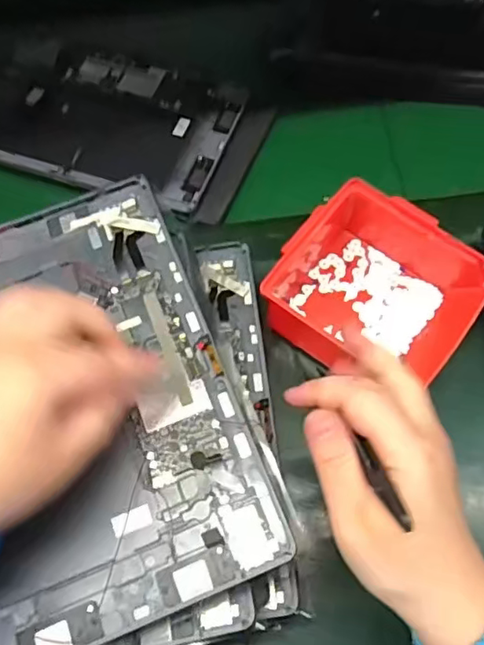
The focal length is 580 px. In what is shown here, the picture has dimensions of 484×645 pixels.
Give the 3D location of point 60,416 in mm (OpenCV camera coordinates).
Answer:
(-77, 40, 249)

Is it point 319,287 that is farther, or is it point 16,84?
point 16,84

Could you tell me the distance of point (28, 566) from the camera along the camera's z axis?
1.059 ft

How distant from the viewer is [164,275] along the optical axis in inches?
14.15

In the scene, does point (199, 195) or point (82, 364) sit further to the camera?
point (199, 195)

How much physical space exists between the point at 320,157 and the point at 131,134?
0.173m

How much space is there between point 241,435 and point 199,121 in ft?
1.109

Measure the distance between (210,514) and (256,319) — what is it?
0.149 m

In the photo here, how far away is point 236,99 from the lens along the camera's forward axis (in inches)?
21.70

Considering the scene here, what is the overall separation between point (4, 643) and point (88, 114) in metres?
0.446

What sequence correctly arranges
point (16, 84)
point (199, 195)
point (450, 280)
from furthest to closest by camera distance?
point (16, 84) → point (199, 195) → point (450, 280)

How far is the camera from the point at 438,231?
16.35 inches

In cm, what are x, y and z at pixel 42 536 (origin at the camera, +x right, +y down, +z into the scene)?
(-11.4, 12.3, 33.4)

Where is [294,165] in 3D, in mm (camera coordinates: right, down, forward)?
(48, -143, 532)

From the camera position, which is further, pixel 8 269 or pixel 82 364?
pixel 8 269

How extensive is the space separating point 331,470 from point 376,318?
22.1 cm

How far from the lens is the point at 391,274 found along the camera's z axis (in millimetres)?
467

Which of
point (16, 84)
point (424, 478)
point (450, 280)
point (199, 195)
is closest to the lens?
point (424, 478)

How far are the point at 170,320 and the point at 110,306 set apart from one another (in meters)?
0.038

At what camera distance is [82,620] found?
0.935ft

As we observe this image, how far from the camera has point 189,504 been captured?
0.304m

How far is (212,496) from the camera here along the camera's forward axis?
304mm

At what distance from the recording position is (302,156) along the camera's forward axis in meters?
0.535
